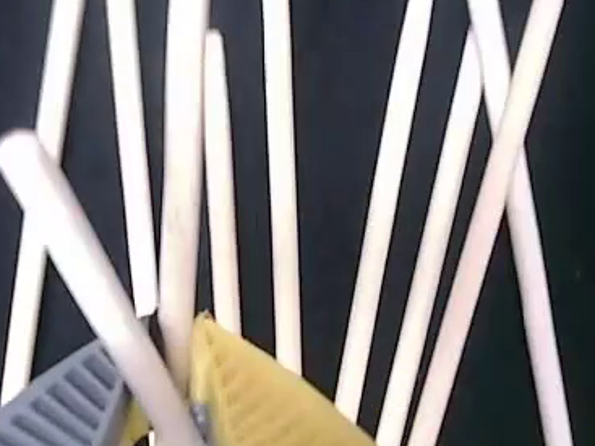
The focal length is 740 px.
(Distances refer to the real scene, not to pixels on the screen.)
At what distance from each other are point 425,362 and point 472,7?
0.078m

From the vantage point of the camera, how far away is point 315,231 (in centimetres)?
16.4

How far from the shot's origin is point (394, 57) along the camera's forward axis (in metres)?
0.159

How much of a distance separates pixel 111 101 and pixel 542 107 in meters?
0.092

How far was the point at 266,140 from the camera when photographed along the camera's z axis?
0.159m

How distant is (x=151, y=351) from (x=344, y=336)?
0.058m

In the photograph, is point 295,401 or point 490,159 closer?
point 295,401

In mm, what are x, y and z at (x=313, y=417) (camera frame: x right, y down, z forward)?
(2, 28, 109)

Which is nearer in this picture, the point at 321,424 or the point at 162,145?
the point at 321,424

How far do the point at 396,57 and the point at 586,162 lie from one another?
0.048 metres

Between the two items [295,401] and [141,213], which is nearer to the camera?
[295,401]

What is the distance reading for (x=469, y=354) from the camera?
0.174 m

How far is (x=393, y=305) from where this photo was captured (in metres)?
0.169

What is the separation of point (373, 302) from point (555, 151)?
0.050 metres

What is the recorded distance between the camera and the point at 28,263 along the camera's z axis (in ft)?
0.505

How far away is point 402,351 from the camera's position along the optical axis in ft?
0.560

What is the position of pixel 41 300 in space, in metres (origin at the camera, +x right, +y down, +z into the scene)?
(-0.056, 0.017, 0.157)

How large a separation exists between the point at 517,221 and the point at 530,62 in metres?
0.034

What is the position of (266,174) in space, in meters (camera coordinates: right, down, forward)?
(-0.007, -0.011, 0.160)

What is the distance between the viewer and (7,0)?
0.145 meters

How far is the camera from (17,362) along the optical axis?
15.8 centimetres
